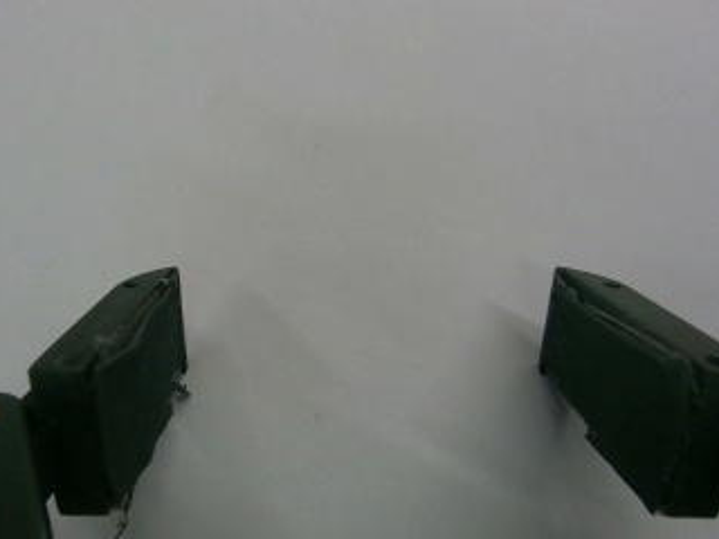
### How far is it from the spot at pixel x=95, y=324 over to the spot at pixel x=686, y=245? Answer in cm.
13.4

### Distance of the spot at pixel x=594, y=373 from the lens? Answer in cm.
7.8

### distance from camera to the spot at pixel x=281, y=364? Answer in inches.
4.0

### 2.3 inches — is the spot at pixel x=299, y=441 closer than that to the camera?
no

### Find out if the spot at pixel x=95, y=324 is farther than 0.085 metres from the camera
no

